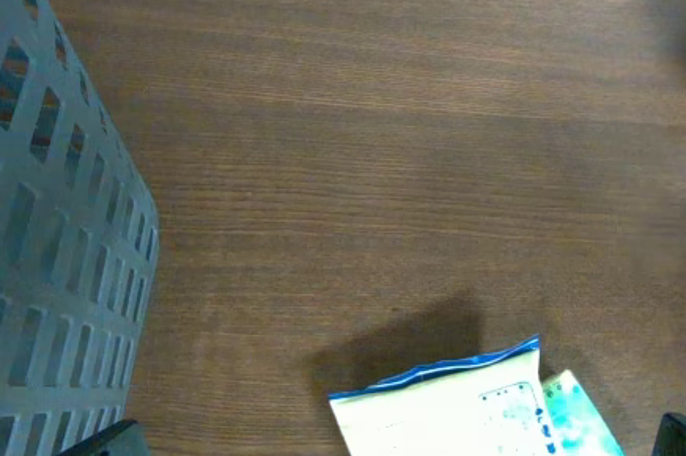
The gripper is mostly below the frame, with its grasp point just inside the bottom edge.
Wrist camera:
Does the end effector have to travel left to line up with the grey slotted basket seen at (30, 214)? yes
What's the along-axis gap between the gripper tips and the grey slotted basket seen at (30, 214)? Close to 105 mm.
